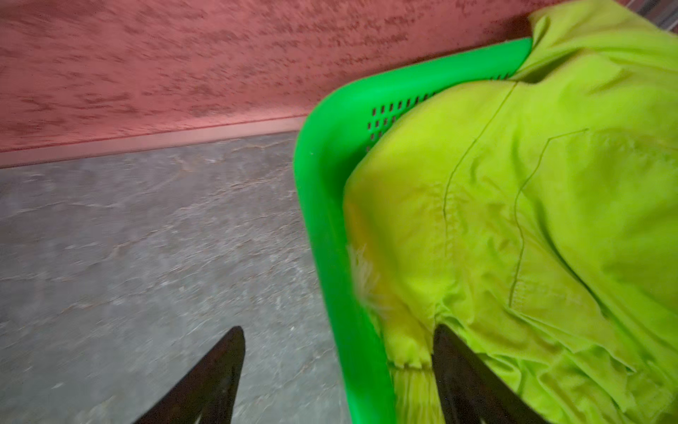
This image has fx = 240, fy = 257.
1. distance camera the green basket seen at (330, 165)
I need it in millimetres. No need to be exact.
around 174 mm
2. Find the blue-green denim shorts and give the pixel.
not visible
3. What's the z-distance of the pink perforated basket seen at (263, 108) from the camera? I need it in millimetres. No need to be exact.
not in view
